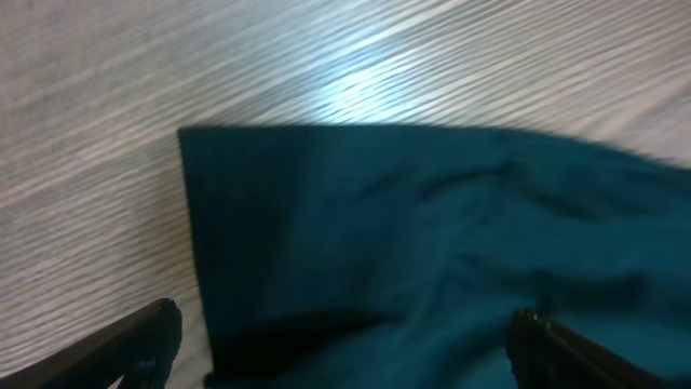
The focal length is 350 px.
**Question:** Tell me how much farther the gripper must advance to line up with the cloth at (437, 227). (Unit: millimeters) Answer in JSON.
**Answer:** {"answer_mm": 113}

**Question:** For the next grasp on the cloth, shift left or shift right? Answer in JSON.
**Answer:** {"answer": "right"}

